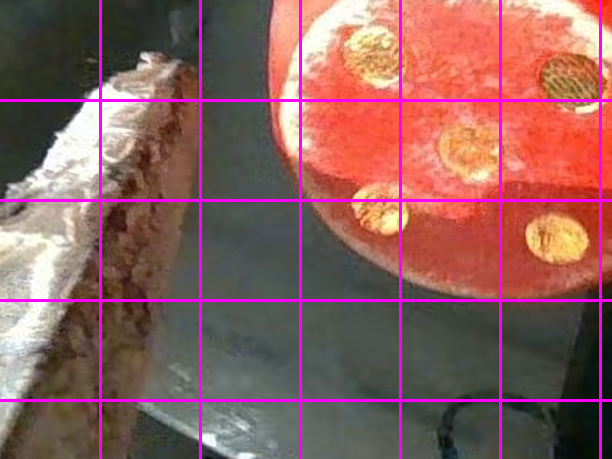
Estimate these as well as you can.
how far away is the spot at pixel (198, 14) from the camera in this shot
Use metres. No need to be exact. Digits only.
0.17

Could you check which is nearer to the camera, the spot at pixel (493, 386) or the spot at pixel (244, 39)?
spot at pixel (244, 39)

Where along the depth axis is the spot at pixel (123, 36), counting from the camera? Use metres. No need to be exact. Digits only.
0.18

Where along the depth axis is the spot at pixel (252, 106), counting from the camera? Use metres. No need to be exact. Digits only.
0.18

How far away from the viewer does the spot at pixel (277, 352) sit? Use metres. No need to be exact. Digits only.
0.22

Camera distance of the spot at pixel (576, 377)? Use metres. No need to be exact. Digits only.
0.19

